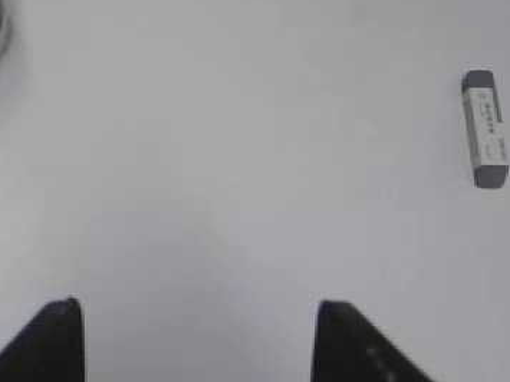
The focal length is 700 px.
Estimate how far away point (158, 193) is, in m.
0.355
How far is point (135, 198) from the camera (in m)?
0.352
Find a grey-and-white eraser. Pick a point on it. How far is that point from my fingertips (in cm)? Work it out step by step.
Where the fingertips would meet: at (196, 349), depth ~ 12.0 cm
Grey-and-white eraser: at (480, 94), depth ~ 38.7 cm
Ahead = object depth - fingertip depth = 38.7 - 12.0 = 26.7 cm
Right of the fingertips ~ 15.9 cm
Down from the fingertips ~ -6.9 cm
Distance = sqrt(ahead**2 + right**2 + down**2) = sqrt(26.7**2 + 15.9**2 + (-6.9)**2) = 31.8 cm
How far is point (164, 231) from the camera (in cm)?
34.9
